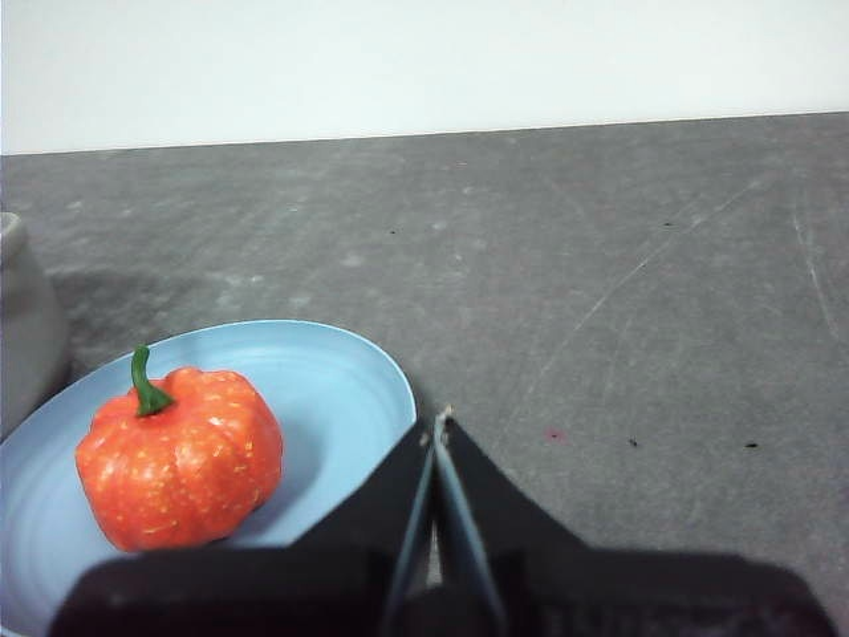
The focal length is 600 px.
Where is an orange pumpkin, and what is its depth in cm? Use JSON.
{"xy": [181, 454], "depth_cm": 23.1}
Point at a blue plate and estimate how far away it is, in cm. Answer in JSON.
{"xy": [337, 394], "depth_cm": 32.9}
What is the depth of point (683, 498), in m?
0.258
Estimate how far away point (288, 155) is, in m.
0.718
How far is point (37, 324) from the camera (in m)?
0.312
